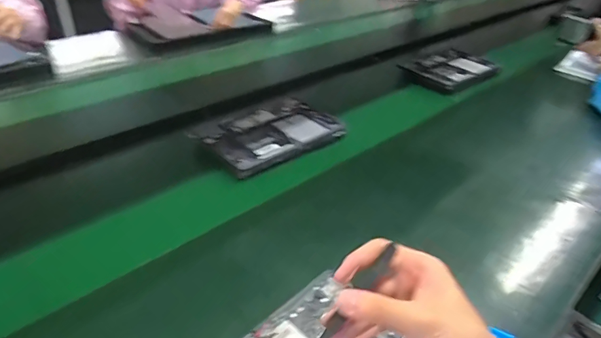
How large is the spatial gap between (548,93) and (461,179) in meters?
0.49

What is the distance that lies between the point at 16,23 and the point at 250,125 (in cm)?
72.7

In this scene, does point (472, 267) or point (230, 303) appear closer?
point (230, 303)

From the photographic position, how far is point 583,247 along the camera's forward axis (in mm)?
602

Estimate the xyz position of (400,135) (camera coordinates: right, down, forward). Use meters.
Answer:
(0.202, -0.068, 0.836)

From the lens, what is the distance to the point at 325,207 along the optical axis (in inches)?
25.23

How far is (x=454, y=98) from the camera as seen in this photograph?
102.5 centimetres

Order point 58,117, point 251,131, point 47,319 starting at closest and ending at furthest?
point 47,319 → point 251,131 → point 58,117

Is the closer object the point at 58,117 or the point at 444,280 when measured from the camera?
the point at 444,280

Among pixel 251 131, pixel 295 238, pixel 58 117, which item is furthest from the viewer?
pixel 58 117

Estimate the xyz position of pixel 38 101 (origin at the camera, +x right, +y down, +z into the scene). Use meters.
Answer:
(-0.675, -0.173, 1.068)

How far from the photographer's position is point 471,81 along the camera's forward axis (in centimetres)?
103.4

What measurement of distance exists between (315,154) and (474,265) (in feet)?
1.04

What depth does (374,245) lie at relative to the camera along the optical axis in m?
0.33

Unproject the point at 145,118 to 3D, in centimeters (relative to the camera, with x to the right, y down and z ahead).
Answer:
(-43.6, -14.2, 115.9)

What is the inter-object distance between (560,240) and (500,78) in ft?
1.95

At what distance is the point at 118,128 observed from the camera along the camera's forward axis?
114.4 centimetres

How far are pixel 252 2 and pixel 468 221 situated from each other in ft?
3.69

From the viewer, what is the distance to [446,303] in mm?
301

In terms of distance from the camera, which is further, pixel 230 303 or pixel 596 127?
pixel 596 127

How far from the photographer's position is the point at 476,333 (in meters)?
0.29

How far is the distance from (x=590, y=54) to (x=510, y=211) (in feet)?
2.66

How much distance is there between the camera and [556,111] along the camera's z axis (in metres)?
0.97
